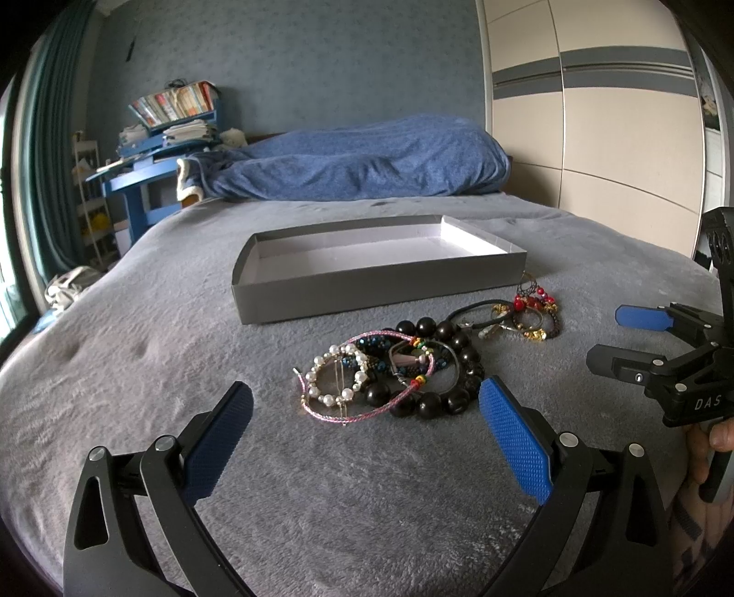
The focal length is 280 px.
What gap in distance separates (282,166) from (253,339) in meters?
1.011

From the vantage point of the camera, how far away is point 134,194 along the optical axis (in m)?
1.326

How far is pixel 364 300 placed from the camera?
0.775ft

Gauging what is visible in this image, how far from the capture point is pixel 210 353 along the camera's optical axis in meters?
0.189

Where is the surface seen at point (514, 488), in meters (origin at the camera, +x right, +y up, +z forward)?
(0.063, -0.080, 0.090)

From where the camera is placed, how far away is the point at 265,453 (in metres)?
0.117

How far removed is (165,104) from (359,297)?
6.339 ft

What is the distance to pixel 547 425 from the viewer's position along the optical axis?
0.230ft

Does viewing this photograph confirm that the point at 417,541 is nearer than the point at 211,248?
Yes

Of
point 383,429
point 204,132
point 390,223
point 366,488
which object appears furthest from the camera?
point 204,132

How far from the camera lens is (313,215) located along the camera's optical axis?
64.0cm

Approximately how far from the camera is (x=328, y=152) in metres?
1.119

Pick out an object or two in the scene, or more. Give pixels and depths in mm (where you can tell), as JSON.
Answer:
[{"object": "empty grey shallow box", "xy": [381, 287], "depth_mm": 234}, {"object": "wardrobe", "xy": [597, 138]}, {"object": "rumpled blue duvet", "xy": [367, 161], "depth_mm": 1032}, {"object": "pink cord", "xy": [348, 419]}, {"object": "black bead bracelet", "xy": [447, 400]}, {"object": "pearl bracelet", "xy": [335, 379]}]

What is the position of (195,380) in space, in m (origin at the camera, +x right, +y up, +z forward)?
(-0.117, -0.052, 0.162)

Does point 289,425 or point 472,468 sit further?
point 289,425

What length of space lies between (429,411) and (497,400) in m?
0.048

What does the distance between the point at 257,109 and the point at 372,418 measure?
1981 millimetres

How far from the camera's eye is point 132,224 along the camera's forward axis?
1330 mm
